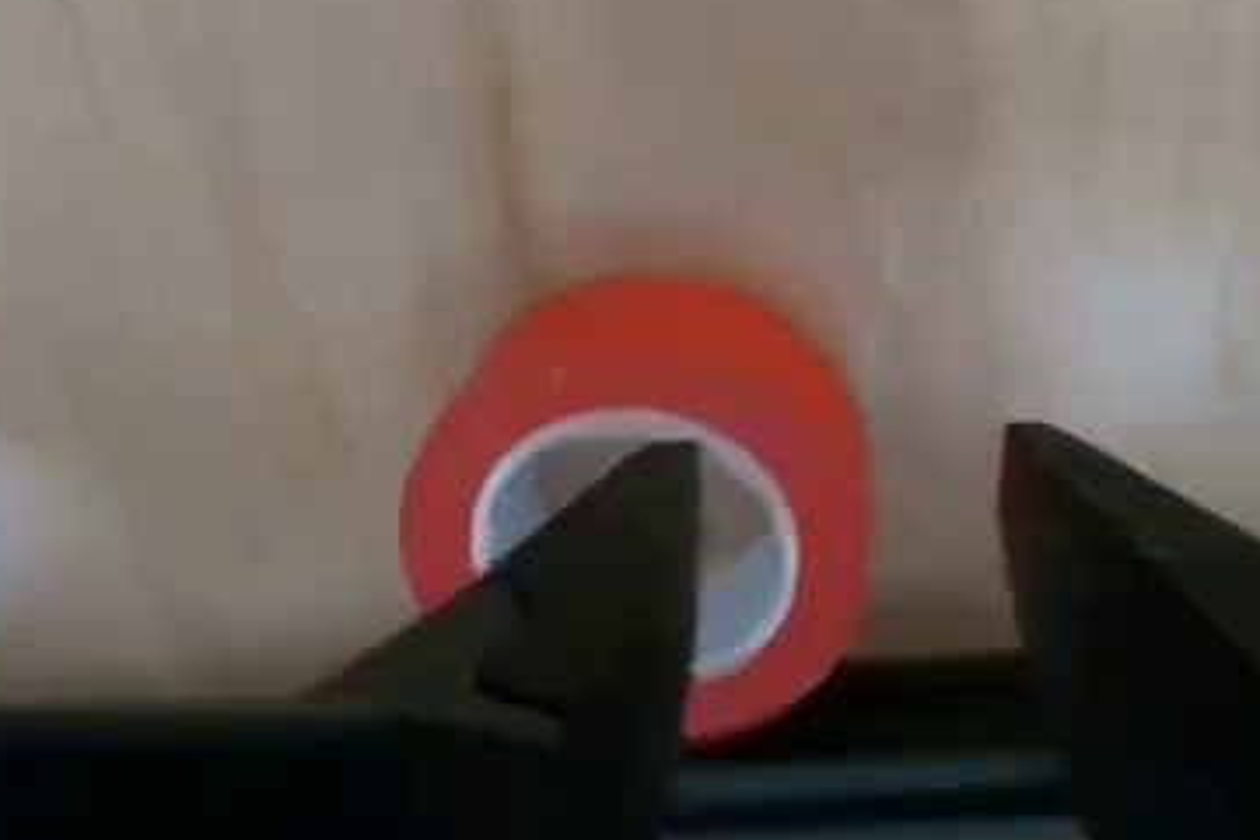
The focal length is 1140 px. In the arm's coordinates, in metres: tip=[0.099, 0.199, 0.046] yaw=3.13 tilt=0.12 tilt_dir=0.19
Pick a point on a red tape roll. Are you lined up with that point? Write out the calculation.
Red tape roll: pixel (659, 355)
Spot straight below the gripper: (858, 282)
Gap right in the picture ≈ -0.024 m
Gap up in the picture ≈ -0.002 m
Picture right, in the arm's axes = (cos(yaw), sin(yaw)) = (cos(3.13), sin(3.13)) = (-1.000, 0.012)
Picture up, in the arm's axes = (-sin(yaw), cos(yaw)) = (-0.012, -1.000)
Move = gap right × picture right + gap up × picture up = -0.024 × (-1.000, 0.012) + (-0.002) × (-0.012, -1.000) = (0.024, 0.002) m
Goal = tip + move = (0.099, 0.199) + (0.024, 0.002) = (0.123, 0.201) m
Length of the move = √(0.024² + 0.002²) = 0.024 m
Lined up (within 0.02 m)? 0.024 ≥ 0.02, so no
